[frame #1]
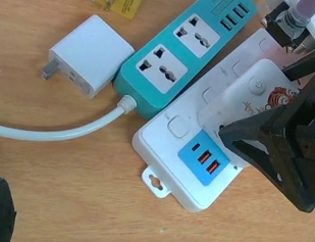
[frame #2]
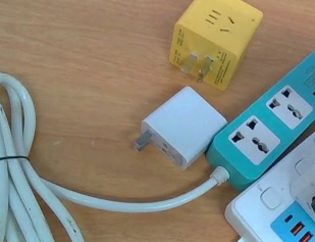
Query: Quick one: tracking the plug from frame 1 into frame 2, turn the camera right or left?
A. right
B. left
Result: A.
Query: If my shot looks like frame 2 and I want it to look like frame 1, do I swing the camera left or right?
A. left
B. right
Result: B.
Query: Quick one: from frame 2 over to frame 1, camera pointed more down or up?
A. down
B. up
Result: A.
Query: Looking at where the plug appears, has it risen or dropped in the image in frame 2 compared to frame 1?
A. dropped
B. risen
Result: A.
